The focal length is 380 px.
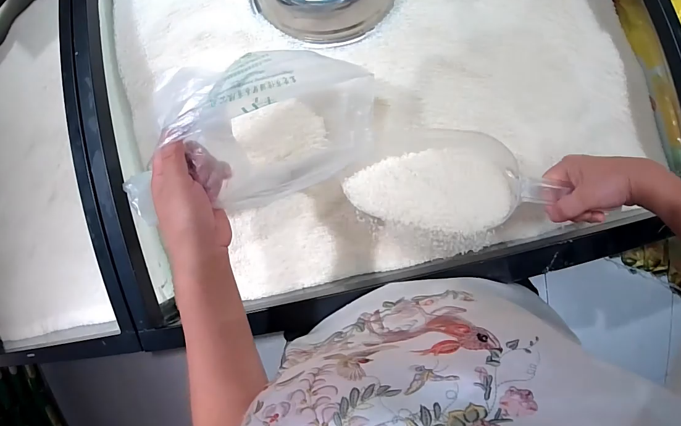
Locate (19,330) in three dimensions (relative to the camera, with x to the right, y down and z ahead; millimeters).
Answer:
(-806, 262, 665)

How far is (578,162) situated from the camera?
0.317 m

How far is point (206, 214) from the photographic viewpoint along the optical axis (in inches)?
11.47

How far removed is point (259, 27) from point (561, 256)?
1.545 feet

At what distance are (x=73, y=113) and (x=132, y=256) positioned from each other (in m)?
0.222

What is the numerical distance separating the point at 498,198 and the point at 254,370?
29.1cm

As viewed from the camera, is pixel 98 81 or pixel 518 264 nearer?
pixel 518 264

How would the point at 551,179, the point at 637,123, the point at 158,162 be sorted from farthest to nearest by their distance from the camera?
the point at 637,123 → the point at 551,179 → the point at 158,162

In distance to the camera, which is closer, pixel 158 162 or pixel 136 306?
pixel 158 162

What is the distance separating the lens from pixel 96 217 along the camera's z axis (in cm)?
42.6

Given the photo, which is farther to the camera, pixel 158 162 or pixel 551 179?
pixel 551 179

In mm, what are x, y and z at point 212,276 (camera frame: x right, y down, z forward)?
(-103, 49, 292)

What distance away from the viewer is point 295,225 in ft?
1.639

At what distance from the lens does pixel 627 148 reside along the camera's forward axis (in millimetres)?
426

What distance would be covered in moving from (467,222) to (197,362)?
0.284 meters

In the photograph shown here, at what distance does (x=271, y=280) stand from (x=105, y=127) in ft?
1.015

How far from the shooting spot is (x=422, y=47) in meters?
0.460

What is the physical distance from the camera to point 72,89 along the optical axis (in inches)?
16.35

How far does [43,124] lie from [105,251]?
0.448 metres

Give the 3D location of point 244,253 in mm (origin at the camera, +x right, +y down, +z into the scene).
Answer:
(-128, 53, 497)

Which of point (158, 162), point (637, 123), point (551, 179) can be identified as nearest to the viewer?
point (158, 162)

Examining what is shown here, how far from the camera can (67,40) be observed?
1.353 ft

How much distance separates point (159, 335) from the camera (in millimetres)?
436
